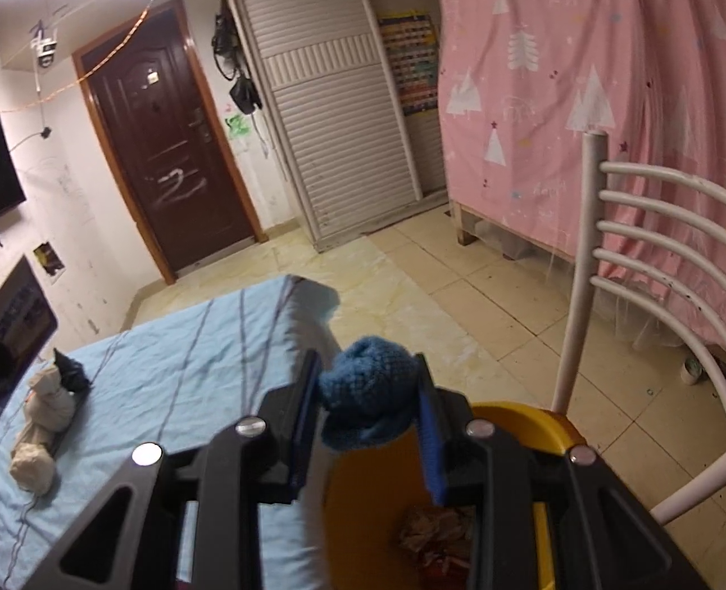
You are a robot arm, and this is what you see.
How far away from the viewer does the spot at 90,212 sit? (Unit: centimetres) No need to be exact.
About 199 centimetres.
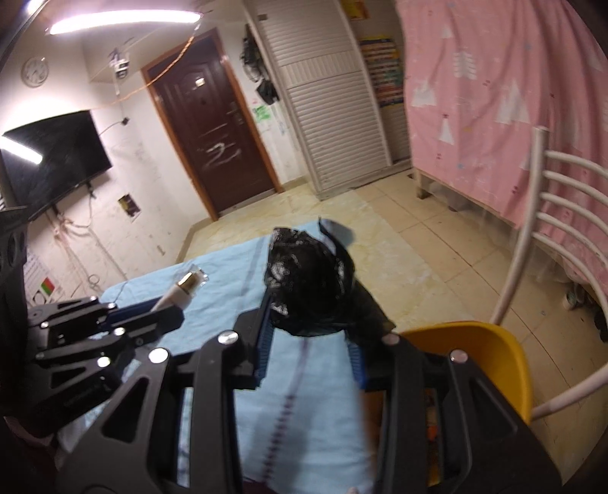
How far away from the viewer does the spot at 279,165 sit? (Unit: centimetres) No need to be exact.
About 252 centimetres.
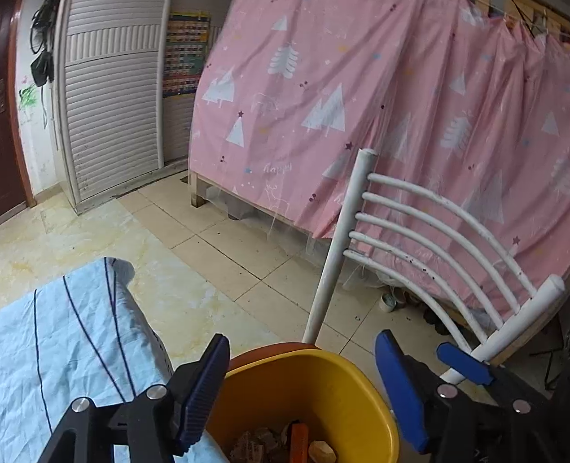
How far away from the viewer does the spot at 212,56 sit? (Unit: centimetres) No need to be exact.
About 131 centimetres.
